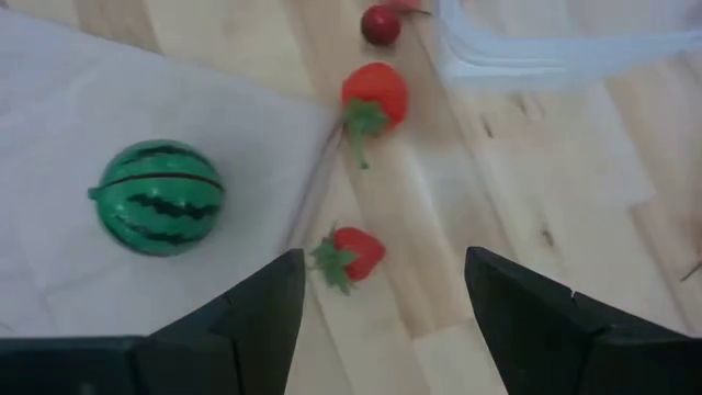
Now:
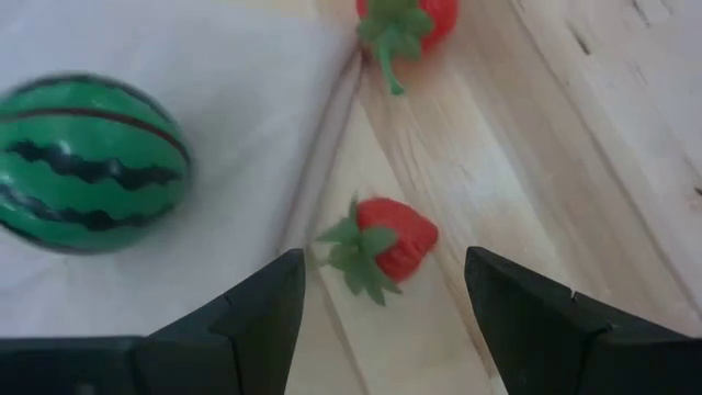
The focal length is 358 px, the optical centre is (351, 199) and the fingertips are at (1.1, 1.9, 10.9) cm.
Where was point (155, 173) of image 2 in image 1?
[209, 209]
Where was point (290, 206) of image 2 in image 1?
[291, 230]
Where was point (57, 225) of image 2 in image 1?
[153, 242]
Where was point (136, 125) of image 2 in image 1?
[199, 180]
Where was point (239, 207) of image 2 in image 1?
[257, 227]
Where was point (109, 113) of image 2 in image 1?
[184, 174]
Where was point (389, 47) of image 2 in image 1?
[361, 130]
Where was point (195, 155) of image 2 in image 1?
[226, 188]
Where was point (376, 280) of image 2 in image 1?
[344, 280]
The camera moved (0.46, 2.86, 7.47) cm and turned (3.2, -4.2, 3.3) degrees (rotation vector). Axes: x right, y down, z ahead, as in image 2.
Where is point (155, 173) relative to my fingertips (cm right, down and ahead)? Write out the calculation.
Same point in image 1: (209, 209)
Lens distortion: small
Corrected for the turn = (209, 209) rotated by (-3.2, 4.2, -3.3) degrees = (239, 236)
Parallax in x = 239 - 155 = 84 px
Pixels from centre = 239 - 351 = -112 px
Depth = (focal length * move right - pixels from centre * move ahead) / parallax = (358 * 0.46 - (-112) * 7.47) / 84 = (164.68 - (-836.64)) / 84 = 1001.32 / 84 = 11.9 cm
Right of the camera = (x - centre x) * depth / focal length = (155 - 351) * 11.9 / 358 = -6.5 cm
Down from the camera = (y - centre y) * depth / focal length = (173 - 199) * 11.9 / 358 = -0.9 cm
From the fingertips = (right, down, depth) - fingertips = (-6.5, -0.9, 11.9) - (1.1, 1.9, 10.9) = (-7.6, -2.8, 1.0) cm
Between the fingers? no
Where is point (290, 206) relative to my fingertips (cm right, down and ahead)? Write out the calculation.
Same point in image 1: (291, 230)
Lens distortion: small
Corrected for the turn = (291, 230) rotated by (-3.2, 4.2, -3.3) degrees = (320, 253)
Parallax in y = 253 - 206 = 47 px
Pixels from centre = 253 - 199 = 54 px
Depth = (focal length * move down - pixels from centre * move ahead) / parallax = (358 * 2.86 - 54 * 7.47) / 47 = (1023.88 - 403.38) / 47 = 620.5 / 47 = 13.2 cm
Right of the camera = (x - centre x) * depth / focal length = (290 - 351) * 13.2 / 358 = -2.2 cm
Down from the camera = (y - centre y) * depth / focal length = (206 - 199) * 13.2 / 358 = 0.3 cm
From the fingertips = (right, down, depth) - fingertips = (-2.2, 0.3, 13.2) - (1.1, 1.9, 10.9) = (-3.3, -1.6, 2.3) cm
Between the fingers? no
